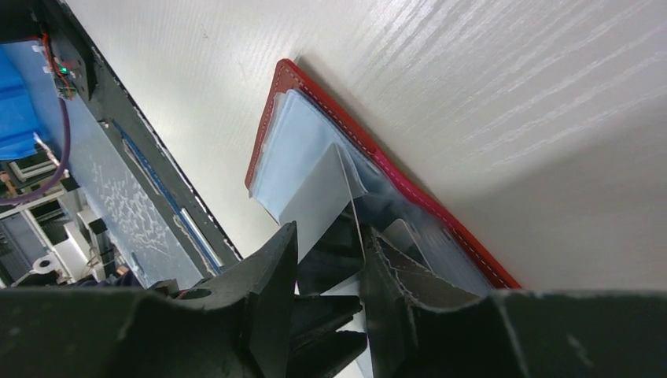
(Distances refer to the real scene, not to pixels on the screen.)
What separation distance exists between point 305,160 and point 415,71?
0.067 meters

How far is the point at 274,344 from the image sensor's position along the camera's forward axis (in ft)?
0.292

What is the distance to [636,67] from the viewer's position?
79 millimetres

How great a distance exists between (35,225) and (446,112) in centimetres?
399.6

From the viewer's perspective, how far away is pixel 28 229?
3.050 metres

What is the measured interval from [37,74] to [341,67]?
1.926 feet

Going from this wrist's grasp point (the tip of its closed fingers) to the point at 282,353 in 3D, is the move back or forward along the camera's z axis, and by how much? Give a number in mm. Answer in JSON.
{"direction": "back", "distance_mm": 44}

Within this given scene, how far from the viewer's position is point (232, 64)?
0.596 ft

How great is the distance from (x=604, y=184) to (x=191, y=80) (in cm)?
21.9

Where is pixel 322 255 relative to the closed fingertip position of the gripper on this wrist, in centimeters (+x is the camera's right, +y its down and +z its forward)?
(-0.3, 1.6, 2.1)

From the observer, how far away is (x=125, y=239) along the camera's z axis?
61.7 cm

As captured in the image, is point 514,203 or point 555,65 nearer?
point 555,65

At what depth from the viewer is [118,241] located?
678 mm

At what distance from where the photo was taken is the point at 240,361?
0.062 metres

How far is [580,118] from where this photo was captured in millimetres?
90

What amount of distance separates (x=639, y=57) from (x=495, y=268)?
77mm

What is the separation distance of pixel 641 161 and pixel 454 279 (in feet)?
0.217

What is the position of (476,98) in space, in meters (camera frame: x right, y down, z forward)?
(0.045, -0.029, 0.106)

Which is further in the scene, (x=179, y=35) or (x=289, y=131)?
(x=179, y=35)

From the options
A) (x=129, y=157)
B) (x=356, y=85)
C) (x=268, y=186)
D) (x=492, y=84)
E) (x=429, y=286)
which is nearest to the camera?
(x=429, y=286)

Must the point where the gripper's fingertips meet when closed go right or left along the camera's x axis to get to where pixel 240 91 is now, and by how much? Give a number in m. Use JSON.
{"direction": "left", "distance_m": 0.049}

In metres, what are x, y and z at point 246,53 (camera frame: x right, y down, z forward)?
(-0.043, -0.069, 0.171)

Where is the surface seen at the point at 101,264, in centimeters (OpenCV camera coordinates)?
(-59.2, 19.2, 86.6)

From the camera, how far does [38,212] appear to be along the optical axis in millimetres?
3203

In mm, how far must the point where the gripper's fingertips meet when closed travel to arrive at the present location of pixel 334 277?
33

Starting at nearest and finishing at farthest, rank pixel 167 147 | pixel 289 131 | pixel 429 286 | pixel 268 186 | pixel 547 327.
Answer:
pixel 547 327, pixel 429 286, pixel 289 131, pixel 268 186, pixel 167 147

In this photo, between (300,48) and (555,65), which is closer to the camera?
(555,65)
